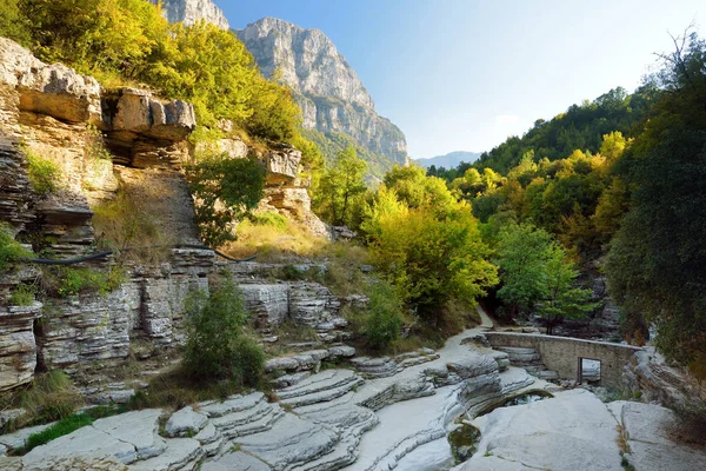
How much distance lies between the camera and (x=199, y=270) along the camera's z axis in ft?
40.6

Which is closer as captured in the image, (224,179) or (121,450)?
(121,450)

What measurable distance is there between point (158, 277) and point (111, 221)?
7.68 ft

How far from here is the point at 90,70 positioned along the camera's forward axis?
13117 mm

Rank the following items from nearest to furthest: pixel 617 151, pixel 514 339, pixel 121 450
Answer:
pixel 121 450, pixel 514 339, pixel 617 151

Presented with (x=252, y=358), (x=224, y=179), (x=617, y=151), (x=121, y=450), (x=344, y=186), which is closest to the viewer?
(x=121, y=450)

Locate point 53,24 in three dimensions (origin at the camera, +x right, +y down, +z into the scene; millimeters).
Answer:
(-10089, -7116, 13039)

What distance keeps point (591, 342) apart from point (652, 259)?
48.4 ft

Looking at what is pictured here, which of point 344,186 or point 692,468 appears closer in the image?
point 692,468

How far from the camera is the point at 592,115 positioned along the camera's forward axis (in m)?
59.1

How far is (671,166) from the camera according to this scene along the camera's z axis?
276 inches

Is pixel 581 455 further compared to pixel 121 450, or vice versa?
pixel 581 455

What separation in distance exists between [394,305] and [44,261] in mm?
11477

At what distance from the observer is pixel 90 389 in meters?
8.64

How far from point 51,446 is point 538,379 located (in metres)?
19.2

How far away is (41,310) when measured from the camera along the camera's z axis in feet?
27.5

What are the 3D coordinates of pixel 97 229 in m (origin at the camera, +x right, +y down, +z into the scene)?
(-7.23, -0.18, 10.94)

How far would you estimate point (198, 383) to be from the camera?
386 inches

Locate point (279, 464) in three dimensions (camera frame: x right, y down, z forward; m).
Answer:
(-1.46, 4.54, 7.68)

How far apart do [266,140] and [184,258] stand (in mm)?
10662

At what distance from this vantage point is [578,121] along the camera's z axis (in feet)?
198

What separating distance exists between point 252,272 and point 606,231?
28133mm

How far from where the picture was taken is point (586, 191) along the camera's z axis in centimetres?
3447
